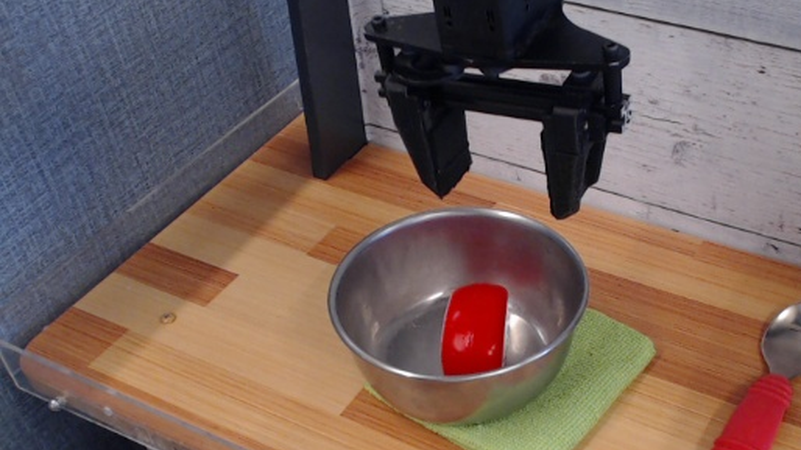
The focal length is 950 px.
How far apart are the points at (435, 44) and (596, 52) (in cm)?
5.9
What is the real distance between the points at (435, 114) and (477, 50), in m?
0.045
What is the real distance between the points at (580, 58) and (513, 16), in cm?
2.6
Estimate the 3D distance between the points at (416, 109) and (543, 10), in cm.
5.8
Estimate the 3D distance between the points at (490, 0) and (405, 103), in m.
0.060
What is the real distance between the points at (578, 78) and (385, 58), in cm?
7.8
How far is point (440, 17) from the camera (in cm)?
32.2
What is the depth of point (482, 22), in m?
0.315
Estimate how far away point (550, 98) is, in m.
0.335
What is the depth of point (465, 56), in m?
0.328
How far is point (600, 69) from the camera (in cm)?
31.3
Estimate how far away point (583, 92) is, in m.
0.324
